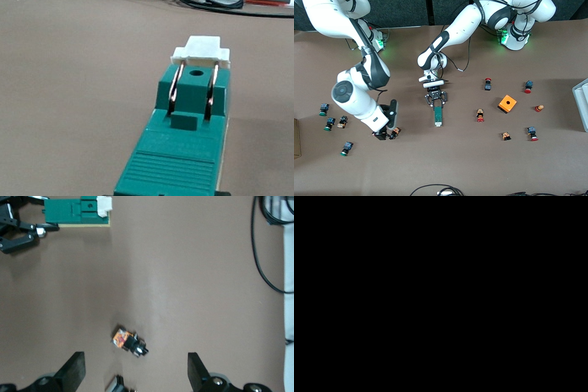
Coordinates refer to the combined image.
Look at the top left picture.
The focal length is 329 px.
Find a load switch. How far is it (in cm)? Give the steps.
Pixel: (178, 148)
Endpoints: (141, 136), (224, 146)
Size in the image = √((224 − 141)² + (146 − 136)²) = 84 px
Real size ≈ 4.3 cm
Depth = focal length × real size ÷ size in the image = 329 × 4.3 ÷ 84 = 16.8 cm
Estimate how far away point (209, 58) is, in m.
0.21
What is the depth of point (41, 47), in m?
0.37
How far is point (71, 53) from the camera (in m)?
0.35
